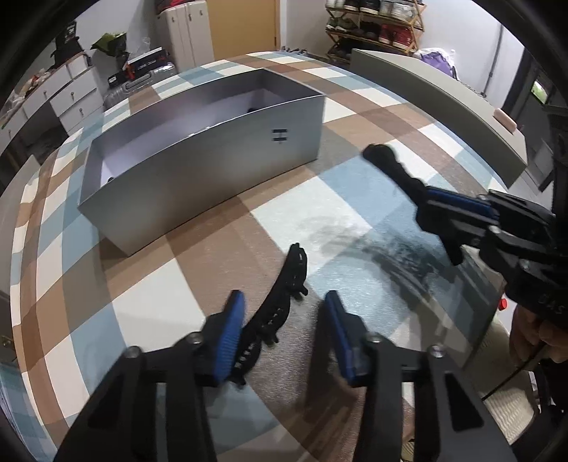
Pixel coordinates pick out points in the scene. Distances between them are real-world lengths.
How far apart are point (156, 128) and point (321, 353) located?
0.226 metres

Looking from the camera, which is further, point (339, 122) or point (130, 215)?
point (339, 122)

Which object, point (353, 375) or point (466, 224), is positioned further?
point (466, 224)

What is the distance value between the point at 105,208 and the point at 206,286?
8.3 cm

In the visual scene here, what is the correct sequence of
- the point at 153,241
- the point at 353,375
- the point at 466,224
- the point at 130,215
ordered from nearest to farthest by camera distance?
the point at 353,375
the point at 466,224
the point at 130,215
the point at 153,241

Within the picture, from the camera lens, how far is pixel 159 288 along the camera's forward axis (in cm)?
12.8

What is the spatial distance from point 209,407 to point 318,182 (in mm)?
178

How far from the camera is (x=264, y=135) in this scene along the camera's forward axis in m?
0.134

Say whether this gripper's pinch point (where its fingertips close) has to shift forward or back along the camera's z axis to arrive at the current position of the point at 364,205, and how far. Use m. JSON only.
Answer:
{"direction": "forward", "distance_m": 0.031}

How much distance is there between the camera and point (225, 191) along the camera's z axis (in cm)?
15.5

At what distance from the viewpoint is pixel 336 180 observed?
174mm

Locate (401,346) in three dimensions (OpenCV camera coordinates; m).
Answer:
(0.073, 0.064, 0.111)

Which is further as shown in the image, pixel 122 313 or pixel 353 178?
pixel 353 178

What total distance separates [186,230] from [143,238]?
0.035 meters

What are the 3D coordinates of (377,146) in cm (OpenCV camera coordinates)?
(4.7, -4.9, 9.5)

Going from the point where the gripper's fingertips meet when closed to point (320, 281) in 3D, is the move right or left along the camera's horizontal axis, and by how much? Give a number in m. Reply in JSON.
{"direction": "right", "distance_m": 0.023}

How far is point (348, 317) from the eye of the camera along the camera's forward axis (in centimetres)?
9.3

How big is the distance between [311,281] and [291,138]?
0.104 metres

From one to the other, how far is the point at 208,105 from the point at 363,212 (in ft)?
0.574

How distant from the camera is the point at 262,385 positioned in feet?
0.336

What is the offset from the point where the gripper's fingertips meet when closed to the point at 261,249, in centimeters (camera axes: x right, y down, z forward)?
(-1.5, -3.0, 1.2)

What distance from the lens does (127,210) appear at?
11.1cm

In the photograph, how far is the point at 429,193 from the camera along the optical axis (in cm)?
11.0

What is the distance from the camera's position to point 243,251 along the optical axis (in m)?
0.142

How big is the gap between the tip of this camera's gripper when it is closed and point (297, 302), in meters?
0.009

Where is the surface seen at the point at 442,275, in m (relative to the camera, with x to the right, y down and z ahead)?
(0.119, 0.025, 0.133)

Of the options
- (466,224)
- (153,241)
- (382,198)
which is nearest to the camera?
(466,224)
